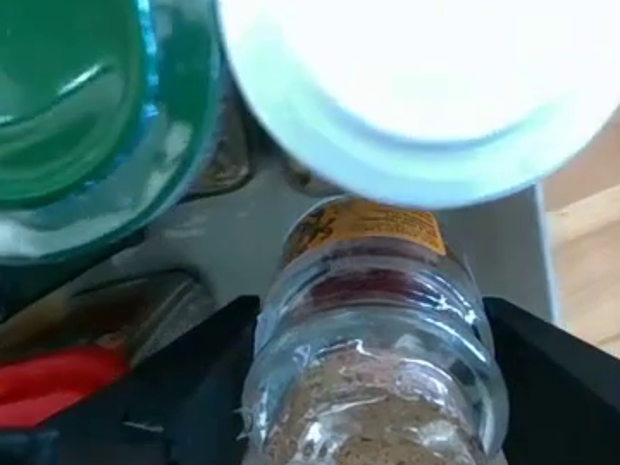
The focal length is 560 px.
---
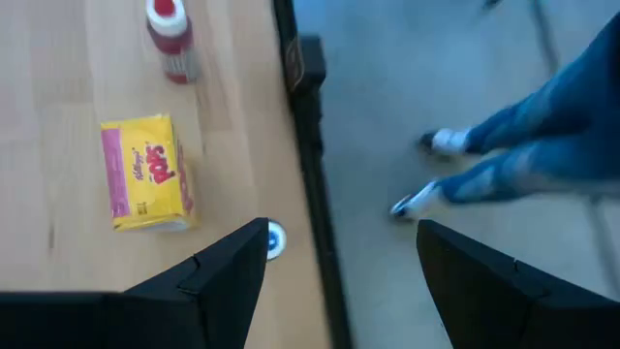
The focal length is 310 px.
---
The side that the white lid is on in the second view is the left.
